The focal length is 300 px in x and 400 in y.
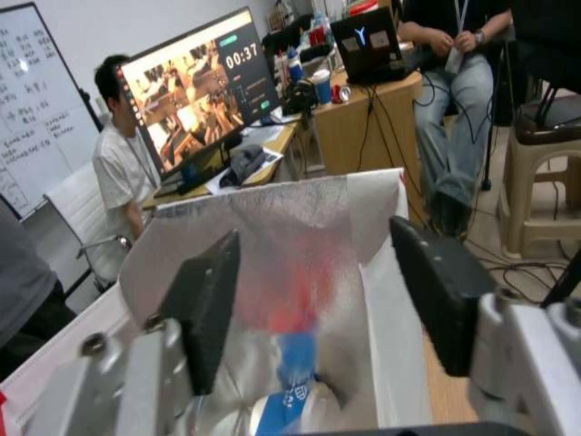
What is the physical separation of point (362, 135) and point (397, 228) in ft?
4.562

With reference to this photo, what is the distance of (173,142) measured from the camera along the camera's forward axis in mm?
1204

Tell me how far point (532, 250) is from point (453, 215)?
36.9 centimetres

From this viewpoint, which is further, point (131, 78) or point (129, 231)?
point (129, 231)

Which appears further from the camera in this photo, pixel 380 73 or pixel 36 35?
pixel 36 35

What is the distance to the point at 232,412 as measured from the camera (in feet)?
1.351

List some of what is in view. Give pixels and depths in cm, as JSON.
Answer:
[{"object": "blue-and-white cup", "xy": [285, 406], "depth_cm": 35.6}, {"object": "silver-lined bag", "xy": [272, 230], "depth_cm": 32.2}]

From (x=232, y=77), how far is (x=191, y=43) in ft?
0.635

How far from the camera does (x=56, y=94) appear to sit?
2.181 meters

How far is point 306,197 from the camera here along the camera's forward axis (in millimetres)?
297

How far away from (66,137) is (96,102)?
37.2 cm

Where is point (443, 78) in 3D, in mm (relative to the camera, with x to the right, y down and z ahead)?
(877, -610, 1666)

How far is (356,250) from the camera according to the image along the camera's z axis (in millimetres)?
290

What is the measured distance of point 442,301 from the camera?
8.2 centimetres

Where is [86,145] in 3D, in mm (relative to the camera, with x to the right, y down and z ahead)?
(-1632, -459, 2348)

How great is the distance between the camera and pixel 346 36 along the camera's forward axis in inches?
56.41

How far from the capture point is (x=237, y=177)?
1192mm

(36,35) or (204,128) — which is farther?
(36,35)
